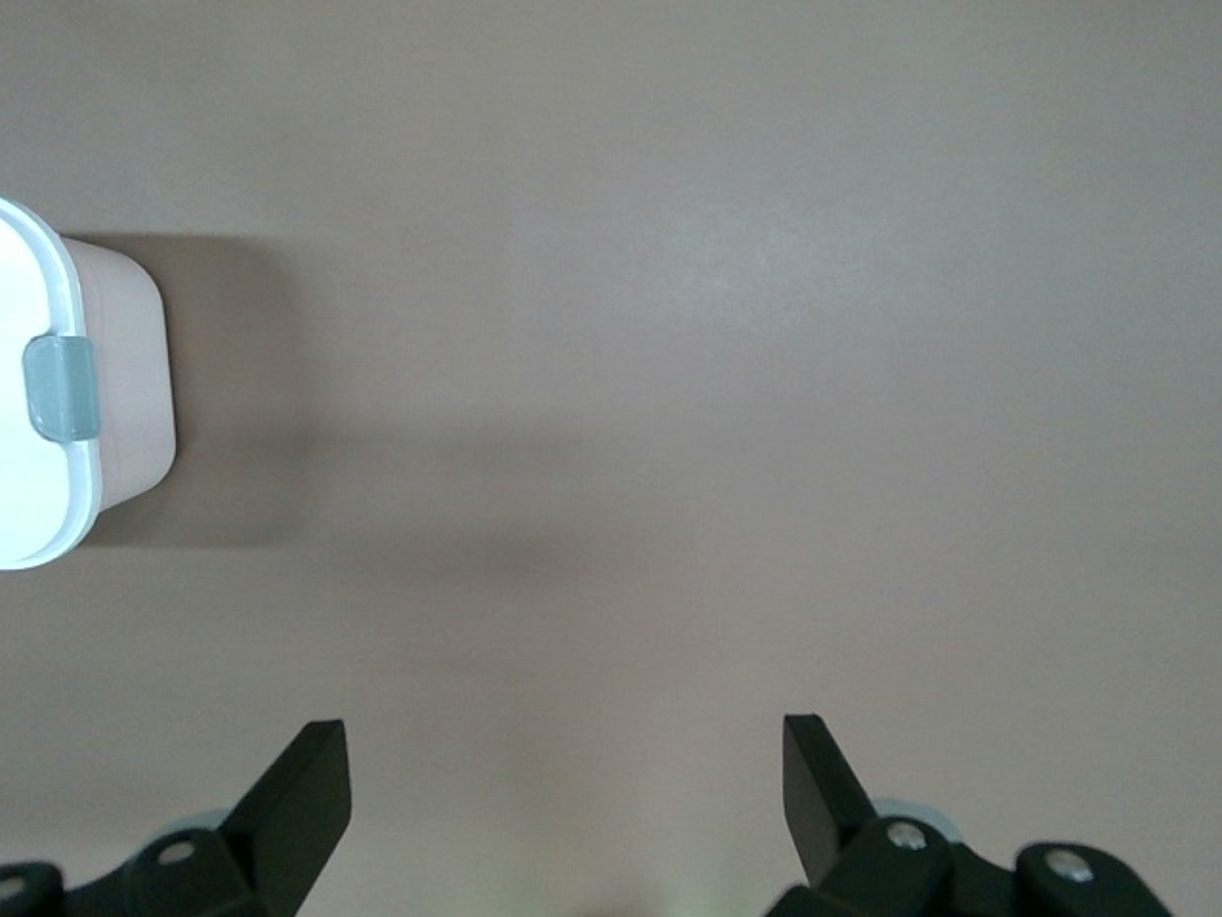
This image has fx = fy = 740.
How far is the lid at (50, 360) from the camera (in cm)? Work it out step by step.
Physical size: about 21.2 cm
Edges: (50, 230), (50, 560)
Size in pixels = 560 - 230 = 330 px
Distance = focal length * physical size / size in pixels = 740 * 21.2 / 330 = 47.5 cm
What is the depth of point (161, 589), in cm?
63.9
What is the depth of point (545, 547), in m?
0.625
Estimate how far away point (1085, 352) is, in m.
0.586
